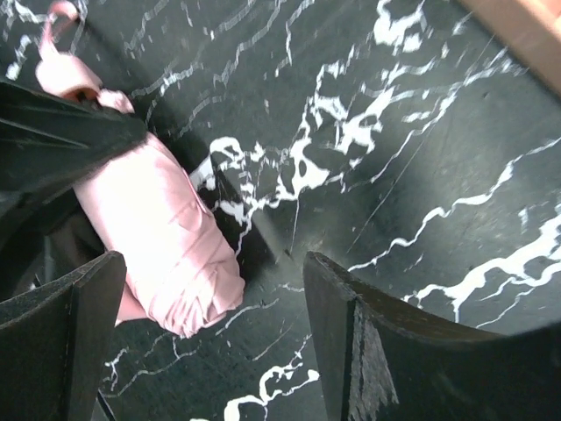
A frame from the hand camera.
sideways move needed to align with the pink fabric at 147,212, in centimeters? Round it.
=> From here, 4 centimeters left.
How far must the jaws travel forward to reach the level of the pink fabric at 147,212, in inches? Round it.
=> The pink fabric at 147,212 is 2 inches ahead.
